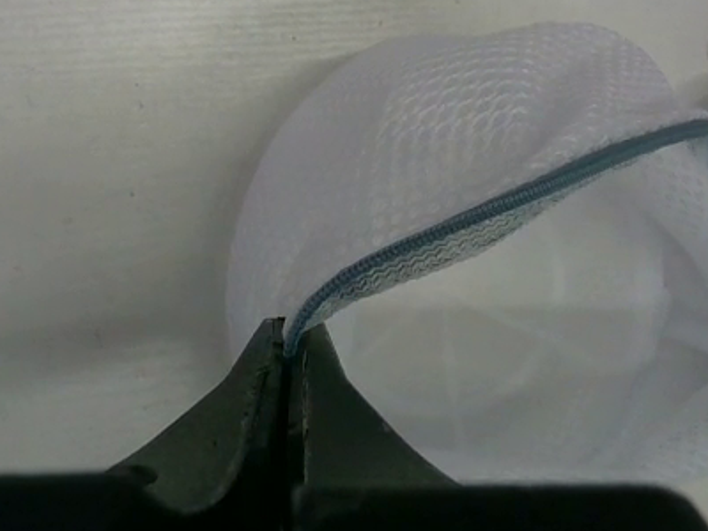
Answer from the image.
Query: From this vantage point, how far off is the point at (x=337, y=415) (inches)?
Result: Around 3.7in.
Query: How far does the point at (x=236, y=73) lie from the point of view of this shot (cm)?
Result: Around 20.4cm.
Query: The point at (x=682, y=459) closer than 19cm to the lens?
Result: No.
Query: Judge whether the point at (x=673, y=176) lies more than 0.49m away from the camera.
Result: No.
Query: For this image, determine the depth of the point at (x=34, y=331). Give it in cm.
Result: Around 19.4cm.
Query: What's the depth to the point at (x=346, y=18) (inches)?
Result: Around 8.5in.
